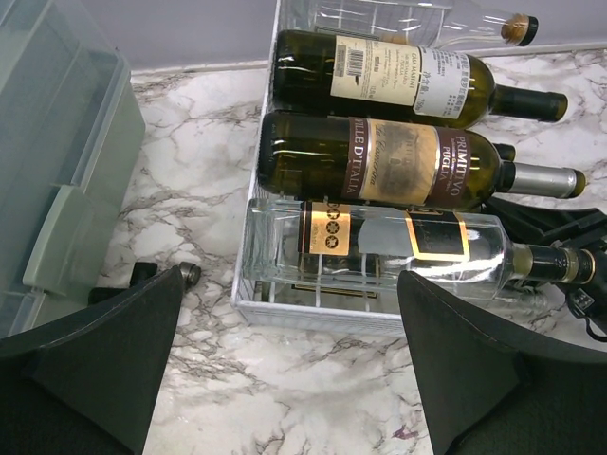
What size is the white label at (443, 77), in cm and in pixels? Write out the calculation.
True size ≈ 5.6 cm
Edge pixels: (439, 116), (446, 53)
Apparent size = √((446 − 439)² + (116 − 53)²) = 63 px
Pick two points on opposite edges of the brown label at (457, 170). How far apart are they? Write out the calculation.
True size ≈ 2.6 cm
Edge pixels: (438, 167), (469, 172)
Apparent size = √((469 − 438)² + (172 − 167)²) = 31 px
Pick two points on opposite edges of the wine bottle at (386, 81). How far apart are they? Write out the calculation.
True size ≈ 29.2 cm
Edge pixels: (273, 67), (566, 104)
Apparent size = √((566 − 273)² + (104 − 67)²) = 295 px
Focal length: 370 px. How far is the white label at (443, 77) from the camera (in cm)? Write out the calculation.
Distance from the camera = focal length × true size ÷ apparent size = 370 × 5.6 ÷ 63 = 32.9 cm
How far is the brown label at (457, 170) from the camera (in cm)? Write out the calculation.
Distance from the camera = focal length × true size ÷ apparent size = 370 × 2.6 ÷ 31 = 31.0 cm
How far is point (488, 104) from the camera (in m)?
0.356
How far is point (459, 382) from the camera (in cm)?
9.0
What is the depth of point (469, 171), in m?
0.303
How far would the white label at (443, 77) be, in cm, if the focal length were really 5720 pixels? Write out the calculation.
Distance from the camera = focal length × true size ÷ apparent size = 5720 × 5.6 ÷ 63 = 508.4 cm
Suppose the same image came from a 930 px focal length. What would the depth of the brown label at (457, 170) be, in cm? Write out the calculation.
Distance from the camera = focal length × true size ÷ apparent size = 930 × 2.6 ÷ 31 = 78.0 cm
